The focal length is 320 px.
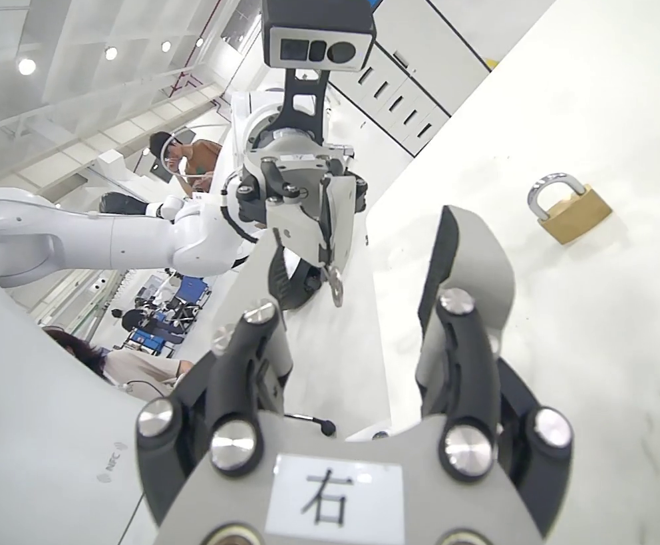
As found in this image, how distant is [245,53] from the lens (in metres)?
4.999

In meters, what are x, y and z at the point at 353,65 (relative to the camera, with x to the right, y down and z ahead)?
(0.016, -0.132, 0.186)

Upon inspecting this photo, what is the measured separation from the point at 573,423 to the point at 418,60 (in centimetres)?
219.9

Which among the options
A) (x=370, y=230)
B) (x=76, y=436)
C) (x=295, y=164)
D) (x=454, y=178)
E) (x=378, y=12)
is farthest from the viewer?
(x=378, y=12)

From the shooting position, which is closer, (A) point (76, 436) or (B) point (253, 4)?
(A) point (76, 436)

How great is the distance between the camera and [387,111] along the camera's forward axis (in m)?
1.975

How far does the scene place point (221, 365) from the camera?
0.250 ft

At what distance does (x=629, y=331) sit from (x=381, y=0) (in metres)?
2.168

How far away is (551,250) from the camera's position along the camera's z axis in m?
0.253

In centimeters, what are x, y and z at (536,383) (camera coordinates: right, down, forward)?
(14.1, 7.6, 22.0)

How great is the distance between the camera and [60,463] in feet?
1.023

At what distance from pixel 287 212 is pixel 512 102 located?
394mm

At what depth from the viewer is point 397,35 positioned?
1733 mm

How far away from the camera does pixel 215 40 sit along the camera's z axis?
5019 millimetres

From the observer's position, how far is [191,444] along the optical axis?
71 millimetres

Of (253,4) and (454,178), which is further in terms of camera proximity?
(253,4)

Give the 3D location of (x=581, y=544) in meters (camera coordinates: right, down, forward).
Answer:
(0.127, 0.139, 0.160)

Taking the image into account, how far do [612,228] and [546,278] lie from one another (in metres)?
0.057

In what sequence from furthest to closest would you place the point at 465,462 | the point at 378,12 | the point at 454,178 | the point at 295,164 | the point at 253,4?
the point at 253,4
the point at 378,12
the point at 454,178
the point at 295,164
the point at 465,462

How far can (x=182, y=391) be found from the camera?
0.078 meters

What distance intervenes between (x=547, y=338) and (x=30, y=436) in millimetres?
464

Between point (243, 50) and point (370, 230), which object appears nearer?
point (370, 230)
